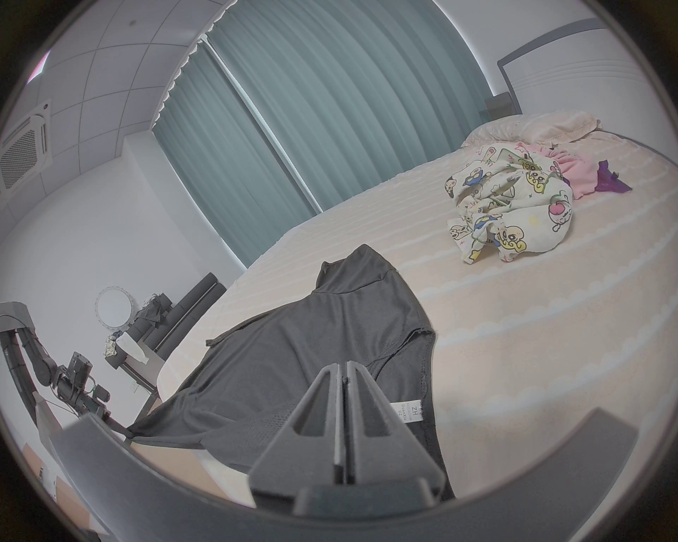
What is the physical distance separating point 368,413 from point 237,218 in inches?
97.24

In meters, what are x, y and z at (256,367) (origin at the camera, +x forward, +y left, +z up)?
(0.291, 0.149, -0.174)

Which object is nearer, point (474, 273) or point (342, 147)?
point (474, 273)

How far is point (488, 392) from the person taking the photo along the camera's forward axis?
0.107m

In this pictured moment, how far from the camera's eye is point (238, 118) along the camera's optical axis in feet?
4.276

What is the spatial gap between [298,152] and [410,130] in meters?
0.959

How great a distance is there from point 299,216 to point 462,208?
172.6cm

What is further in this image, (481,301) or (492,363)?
(481,301)

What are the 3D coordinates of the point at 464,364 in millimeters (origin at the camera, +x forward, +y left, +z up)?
(140, -118, -87)

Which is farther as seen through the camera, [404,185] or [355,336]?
[404,185]

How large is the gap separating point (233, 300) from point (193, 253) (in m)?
1.931

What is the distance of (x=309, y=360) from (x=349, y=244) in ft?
1.183

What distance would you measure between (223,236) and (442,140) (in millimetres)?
2762

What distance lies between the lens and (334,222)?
87.5 centimetres

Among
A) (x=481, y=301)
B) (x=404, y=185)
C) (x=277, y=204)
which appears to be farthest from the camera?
(x=277, y=204)

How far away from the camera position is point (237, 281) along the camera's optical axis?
1.062 metres

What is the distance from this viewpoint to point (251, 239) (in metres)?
2.221

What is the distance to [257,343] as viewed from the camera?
35.4 centimetres

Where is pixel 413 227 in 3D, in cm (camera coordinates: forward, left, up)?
(40.0, -17.4, 10.0)

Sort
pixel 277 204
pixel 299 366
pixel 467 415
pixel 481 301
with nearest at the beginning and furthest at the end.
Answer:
pixel 467 415, pixel 481 301, pixel 299 366, pixel 277 204

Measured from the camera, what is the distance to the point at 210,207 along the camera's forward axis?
2.045m

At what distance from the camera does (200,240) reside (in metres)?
2.087

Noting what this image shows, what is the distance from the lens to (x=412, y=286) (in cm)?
26.0
